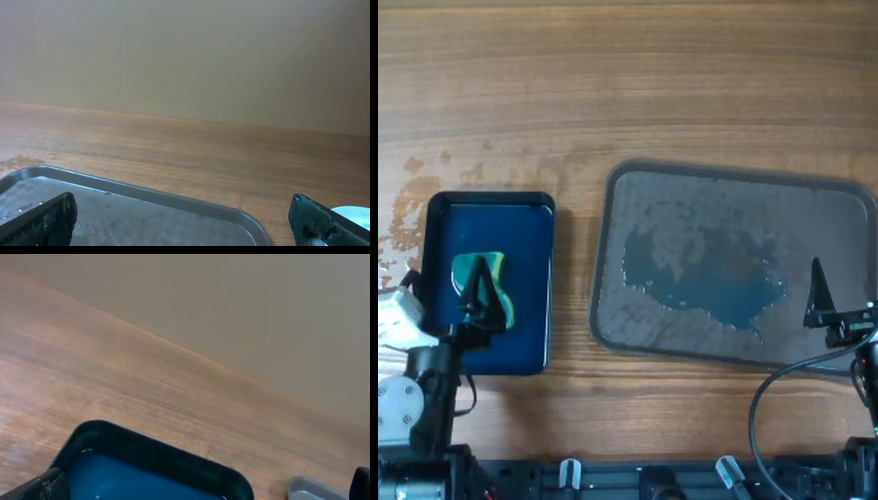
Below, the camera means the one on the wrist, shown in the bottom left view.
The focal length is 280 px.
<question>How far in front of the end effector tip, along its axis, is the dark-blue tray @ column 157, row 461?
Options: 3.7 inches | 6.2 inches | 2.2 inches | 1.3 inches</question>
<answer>6.2 inches</answer>
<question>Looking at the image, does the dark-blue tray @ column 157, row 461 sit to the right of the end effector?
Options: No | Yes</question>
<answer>No</answer>
